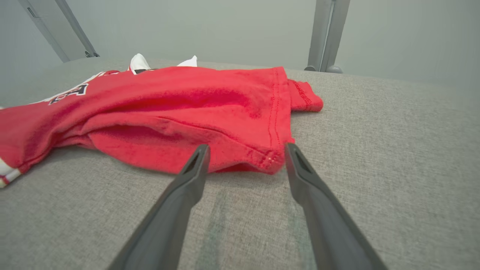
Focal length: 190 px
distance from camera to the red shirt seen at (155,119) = 13.5 cm.
